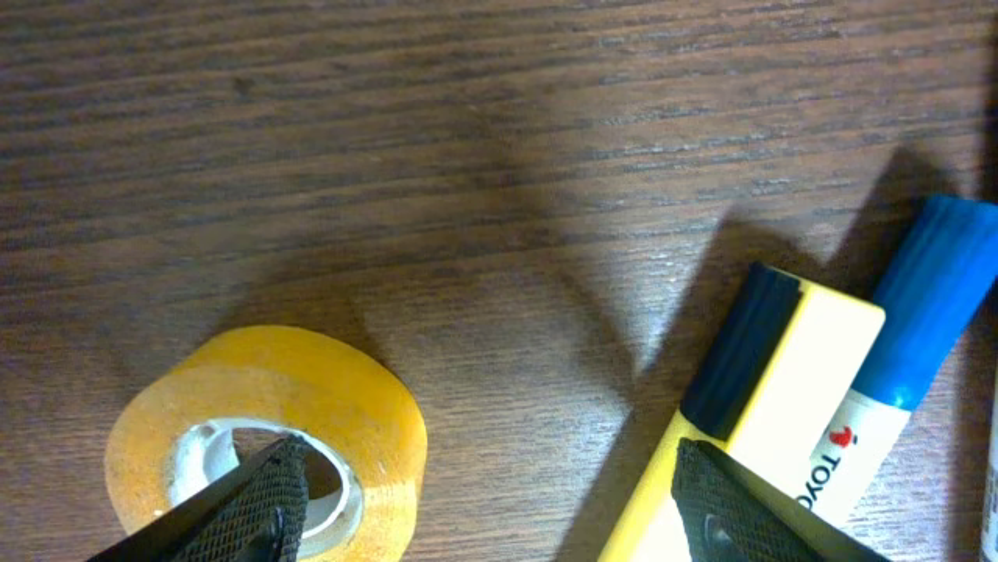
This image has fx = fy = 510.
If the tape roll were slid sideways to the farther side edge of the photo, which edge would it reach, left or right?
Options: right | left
right
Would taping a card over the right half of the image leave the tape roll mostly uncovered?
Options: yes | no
yes
